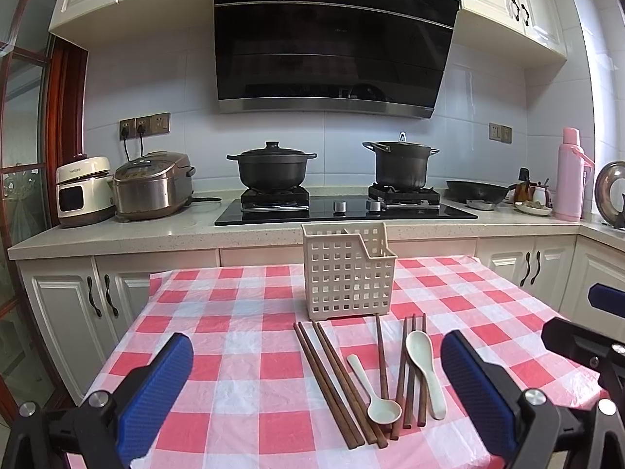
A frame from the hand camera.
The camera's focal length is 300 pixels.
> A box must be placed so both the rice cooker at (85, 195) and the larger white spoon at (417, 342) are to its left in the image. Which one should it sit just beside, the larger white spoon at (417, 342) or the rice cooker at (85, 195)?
the larger white spoon
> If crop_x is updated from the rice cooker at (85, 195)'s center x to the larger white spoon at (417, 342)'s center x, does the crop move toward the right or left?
right
